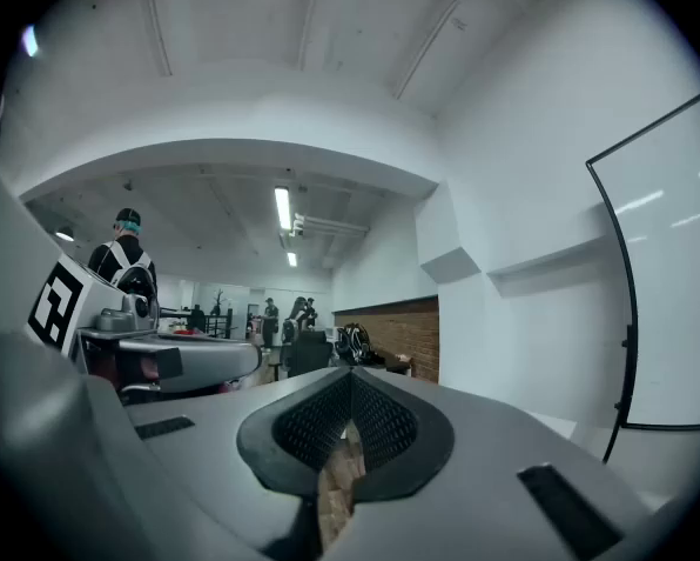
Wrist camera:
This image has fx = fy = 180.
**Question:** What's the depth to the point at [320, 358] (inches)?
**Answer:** 77.2 inches

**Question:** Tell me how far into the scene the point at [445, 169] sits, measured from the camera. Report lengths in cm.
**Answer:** 114.8 centimeters

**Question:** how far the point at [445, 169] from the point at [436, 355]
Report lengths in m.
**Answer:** 1.570 meters

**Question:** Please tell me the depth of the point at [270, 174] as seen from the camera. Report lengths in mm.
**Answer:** 2402 millimeters

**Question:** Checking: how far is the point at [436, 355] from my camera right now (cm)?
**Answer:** 143.4 centimeters

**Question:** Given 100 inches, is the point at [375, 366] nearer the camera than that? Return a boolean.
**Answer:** true

